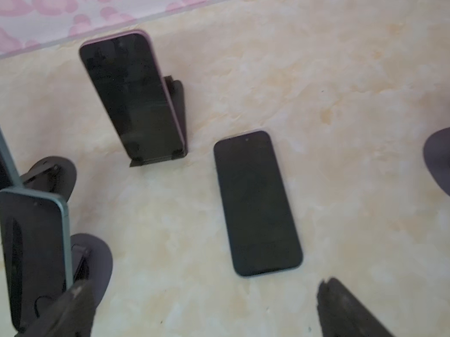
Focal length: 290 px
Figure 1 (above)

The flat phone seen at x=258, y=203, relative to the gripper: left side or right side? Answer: For the flat phone seen at x=258, y=203, it's right.
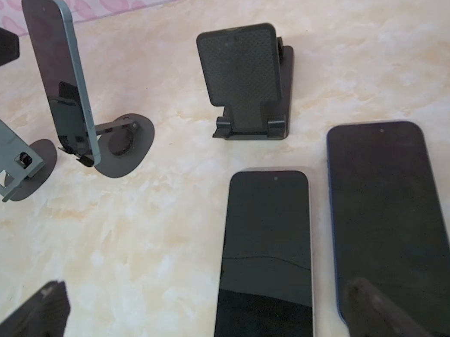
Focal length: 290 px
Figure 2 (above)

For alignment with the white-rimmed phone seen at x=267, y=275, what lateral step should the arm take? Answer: It comes to 5.1 cm to the right.
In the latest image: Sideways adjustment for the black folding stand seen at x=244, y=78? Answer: For the black folding stand seen at x=244, y=78: 3.9 cm to the right.
